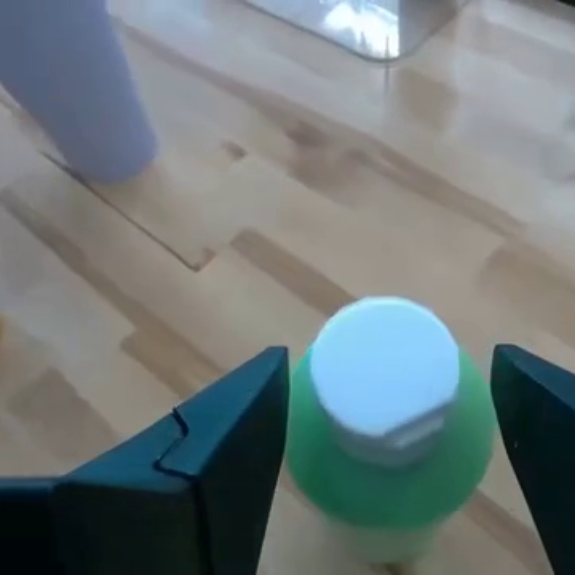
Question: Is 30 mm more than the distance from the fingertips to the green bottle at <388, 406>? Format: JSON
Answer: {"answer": true}

